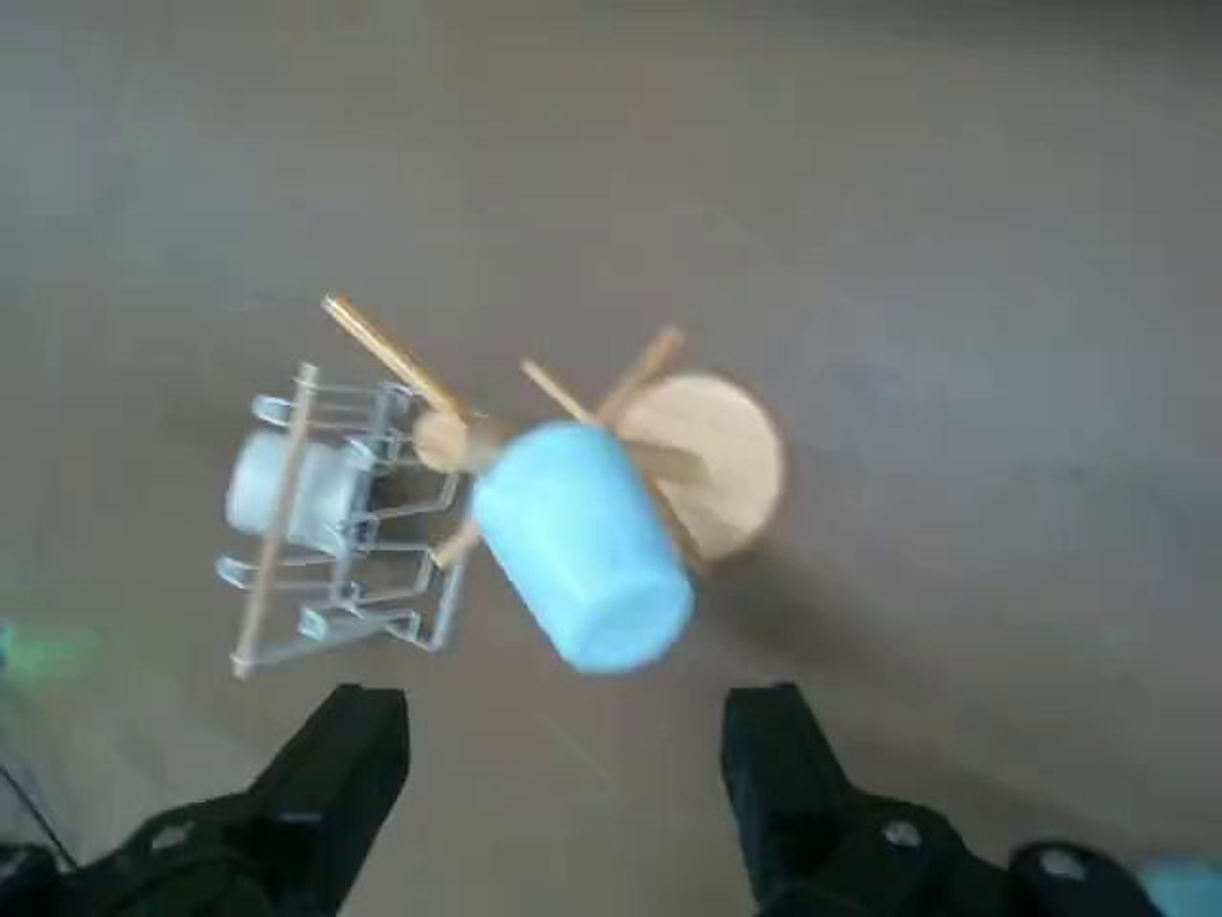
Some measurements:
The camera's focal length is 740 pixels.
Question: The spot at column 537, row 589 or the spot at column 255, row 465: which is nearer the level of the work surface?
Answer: The spot at column 255, row 465 is lower.

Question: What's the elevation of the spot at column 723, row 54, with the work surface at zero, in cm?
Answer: Its height is 0.0 cm.

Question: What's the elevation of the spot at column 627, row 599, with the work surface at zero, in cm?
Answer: It's 33.0 cm up.

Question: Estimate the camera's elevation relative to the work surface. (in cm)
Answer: The camera is at 58.4 cm.

